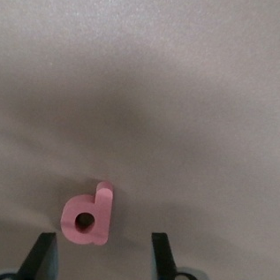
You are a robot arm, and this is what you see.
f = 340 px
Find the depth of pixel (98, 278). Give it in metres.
I'd say 0.195m.
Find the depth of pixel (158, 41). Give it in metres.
I'd say 0.162m.
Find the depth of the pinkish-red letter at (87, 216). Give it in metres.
I'd say 0.183m.
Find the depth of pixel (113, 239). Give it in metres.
I'd say 0.189m.
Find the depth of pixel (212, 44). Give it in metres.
I'd say 0.165m.
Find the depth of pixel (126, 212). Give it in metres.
I'd say 0.185m.
